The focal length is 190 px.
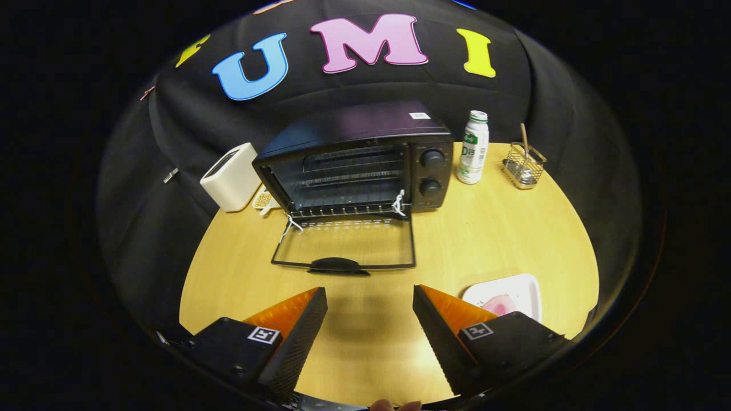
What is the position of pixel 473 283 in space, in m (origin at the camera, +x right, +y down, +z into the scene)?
(0.176, 0.138, 0.264)

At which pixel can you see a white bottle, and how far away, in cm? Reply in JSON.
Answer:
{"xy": [474, 147], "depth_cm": 33.7}

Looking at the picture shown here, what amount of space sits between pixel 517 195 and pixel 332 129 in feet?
1.50

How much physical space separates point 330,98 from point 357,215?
48.8cm

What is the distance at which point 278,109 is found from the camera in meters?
0.52

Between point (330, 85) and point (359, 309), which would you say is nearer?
point (359, 309)

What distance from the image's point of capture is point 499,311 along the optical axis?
0.21m

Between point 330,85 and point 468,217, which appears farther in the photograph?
point 330,85

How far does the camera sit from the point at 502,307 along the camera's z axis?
0.21m

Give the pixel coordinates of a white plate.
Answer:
(524, 288)

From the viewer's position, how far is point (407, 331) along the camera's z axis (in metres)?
0.23

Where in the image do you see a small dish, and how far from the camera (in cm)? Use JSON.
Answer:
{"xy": [264, 200], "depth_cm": 48.9}

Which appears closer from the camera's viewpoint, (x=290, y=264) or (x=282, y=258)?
(x=290, y=264)

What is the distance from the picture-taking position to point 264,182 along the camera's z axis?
317 millimetres

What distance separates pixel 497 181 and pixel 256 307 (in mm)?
672

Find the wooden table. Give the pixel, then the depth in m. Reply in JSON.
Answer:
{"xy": [485, 240], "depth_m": 0.314}

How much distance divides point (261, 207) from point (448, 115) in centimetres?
75.3

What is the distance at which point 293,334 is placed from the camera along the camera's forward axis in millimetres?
73

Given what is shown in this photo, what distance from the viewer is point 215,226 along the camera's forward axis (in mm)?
499

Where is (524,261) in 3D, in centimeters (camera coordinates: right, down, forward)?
(29.7, 10.7, 25.8)

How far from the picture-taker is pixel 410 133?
241mm

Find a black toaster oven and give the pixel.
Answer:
(365,157)

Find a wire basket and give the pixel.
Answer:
(524, 164)
